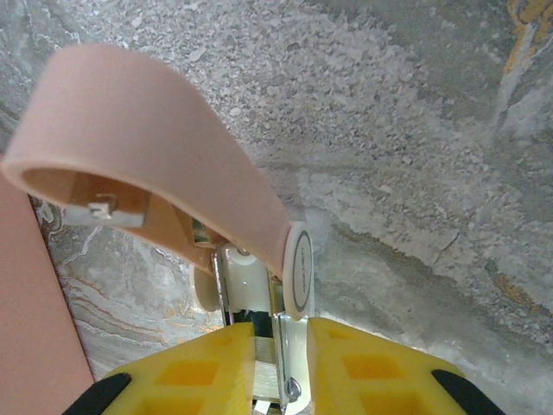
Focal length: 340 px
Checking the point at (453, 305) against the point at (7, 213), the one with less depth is the point at (453, 305).
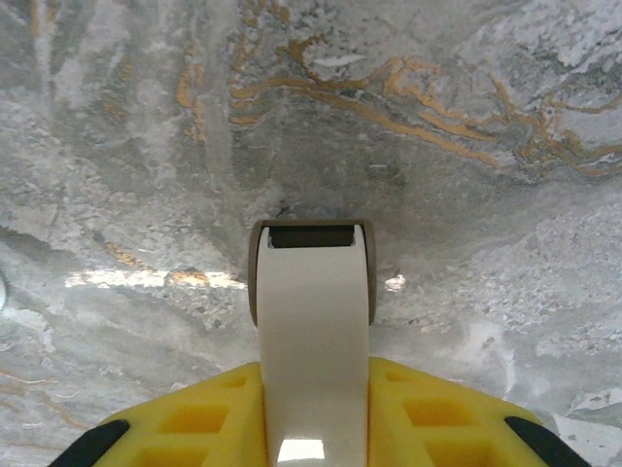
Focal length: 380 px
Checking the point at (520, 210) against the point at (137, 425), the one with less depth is the point at (137, 425).
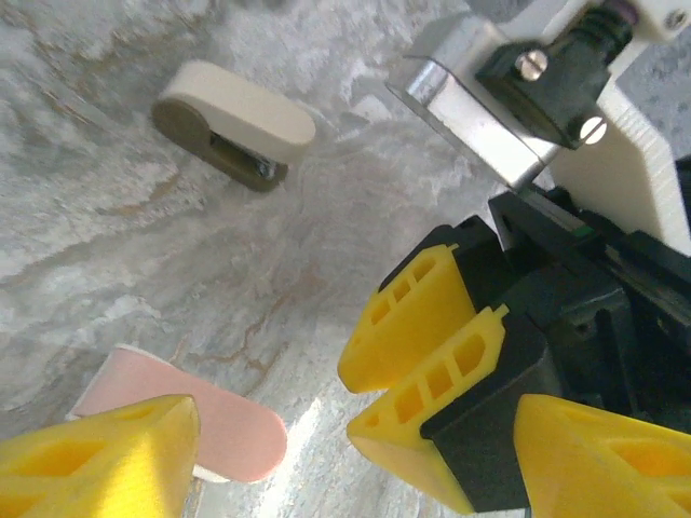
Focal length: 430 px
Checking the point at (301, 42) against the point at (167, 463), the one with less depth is the point at (167, 463).
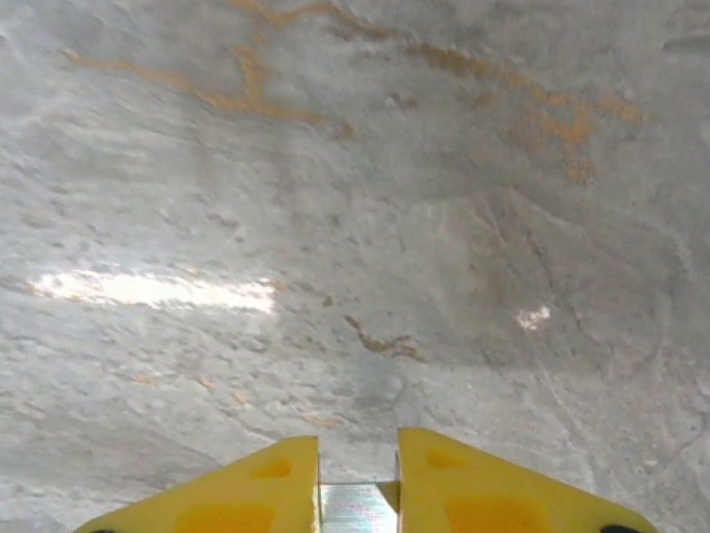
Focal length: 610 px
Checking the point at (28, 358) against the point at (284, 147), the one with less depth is the point at (284, 147).
